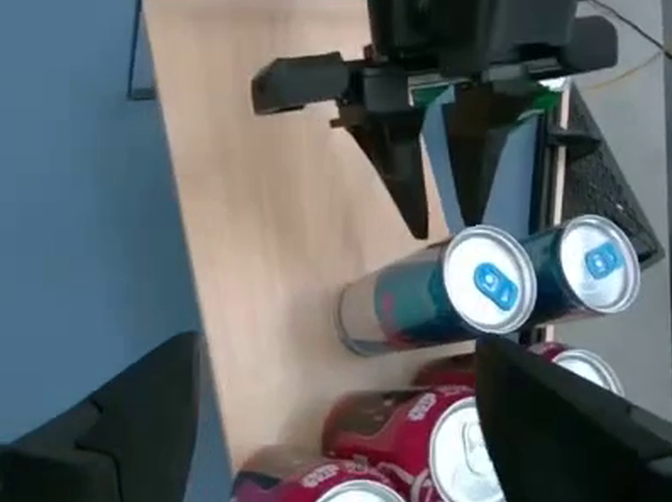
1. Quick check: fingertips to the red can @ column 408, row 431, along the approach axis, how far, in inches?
4.4 inches.
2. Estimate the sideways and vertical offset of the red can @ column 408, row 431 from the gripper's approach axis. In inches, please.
1.7 inches to the right, 4.1 inches down.
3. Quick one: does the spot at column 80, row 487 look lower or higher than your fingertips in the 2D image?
Lower.
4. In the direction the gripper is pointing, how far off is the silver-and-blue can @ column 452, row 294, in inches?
5.4 inches.
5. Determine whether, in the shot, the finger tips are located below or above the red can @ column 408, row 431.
Above.
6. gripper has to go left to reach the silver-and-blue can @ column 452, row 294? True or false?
False.
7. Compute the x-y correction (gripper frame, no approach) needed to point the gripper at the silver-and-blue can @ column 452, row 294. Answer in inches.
2.5 inches to the right, 1.8 inches down.
